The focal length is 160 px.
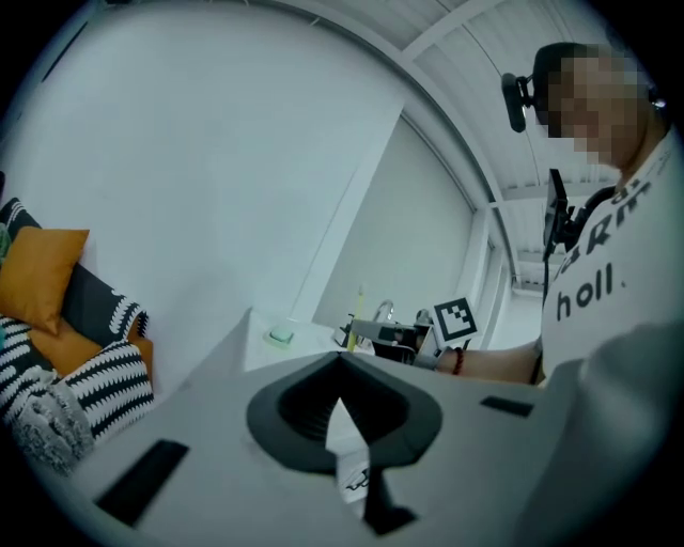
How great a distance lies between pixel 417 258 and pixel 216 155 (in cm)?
133.9

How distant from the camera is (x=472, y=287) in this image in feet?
4.83

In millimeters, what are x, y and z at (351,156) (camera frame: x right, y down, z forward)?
(50, -554, 665)

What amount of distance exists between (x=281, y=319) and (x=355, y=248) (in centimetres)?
56.2

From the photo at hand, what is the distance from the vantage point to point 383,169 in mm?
963

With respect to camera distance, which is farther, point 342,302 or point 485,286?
point 485,286

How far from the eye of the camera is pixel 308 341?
0.57 meters

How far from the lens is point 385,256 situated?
1.03 metres

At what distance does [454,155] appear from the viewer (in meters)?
1.18

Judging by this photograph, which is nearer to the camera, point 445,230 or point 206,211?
point 206,211

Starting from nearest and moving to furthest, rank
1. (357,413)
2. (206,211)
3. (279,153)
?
(357,413), (206,211), (279,153)

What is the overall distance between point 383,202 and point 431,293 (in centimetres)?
91.7

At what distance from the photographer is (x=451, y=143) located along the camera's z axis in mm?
1085

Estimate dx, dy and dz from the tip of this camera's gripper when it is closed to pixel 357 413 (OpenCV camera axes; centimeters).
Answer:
(0.3, 3.4, -2.9)

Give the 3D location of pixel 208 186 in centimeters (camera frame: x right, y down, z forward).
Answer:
(-46.2, -30.7, 43.3)

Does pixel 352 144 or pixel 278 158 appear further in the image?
pixel 352 144

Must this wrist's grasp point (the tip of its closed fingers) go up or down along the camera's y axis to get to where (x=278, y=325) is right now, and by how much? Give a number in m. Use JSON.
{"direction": "down", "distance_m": 0.133}

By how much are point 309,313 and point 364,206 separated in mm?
690

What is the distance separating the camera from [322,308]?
86.6 centimetres

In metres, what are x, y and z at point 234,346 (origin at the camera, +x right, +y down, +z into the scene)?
(-0.404, 0.281, 0.522)

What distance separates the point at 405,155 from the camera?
1.04m

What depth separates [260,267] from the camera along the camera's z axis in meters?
0.55

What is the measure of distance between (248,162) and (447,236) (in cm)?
164.9

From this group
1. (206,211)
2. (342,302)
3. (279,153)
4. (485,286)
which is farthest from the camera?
(485,286)

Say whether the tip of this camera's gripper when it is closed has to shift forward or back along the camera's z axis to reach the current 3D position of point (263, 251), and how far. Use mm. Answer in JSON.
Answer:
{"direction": "forward", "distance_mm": 438}

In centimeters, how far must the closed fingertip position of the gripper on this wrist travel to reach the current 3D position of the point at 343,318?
85.2

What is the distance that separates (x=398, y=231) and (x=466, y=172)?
123.8 cm
